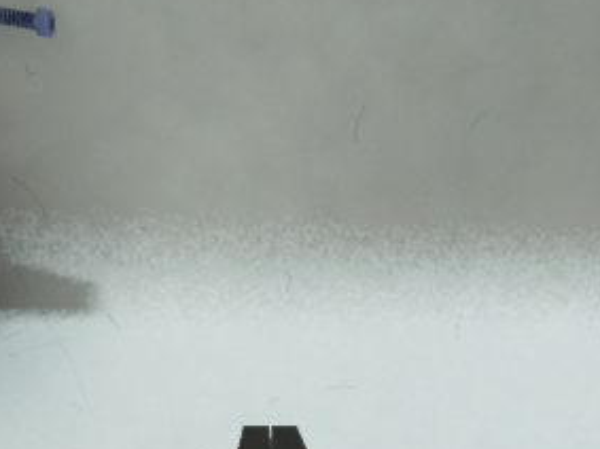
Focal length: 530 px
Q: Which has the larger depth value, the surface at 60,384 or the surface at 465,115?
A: Looks like the surface at 60,384.
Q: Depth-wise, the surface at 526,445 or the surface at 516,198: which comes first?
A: The surface at 516,198 is closer to the camera.
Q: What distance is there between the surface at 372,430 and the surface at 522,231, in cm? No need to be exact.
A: approx 9 centimeters
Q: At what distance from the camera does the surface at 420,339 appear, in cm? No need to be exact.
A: Estimated at 18 centimeters.
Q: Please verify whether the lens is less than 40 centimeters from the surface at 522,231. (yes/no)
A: yes
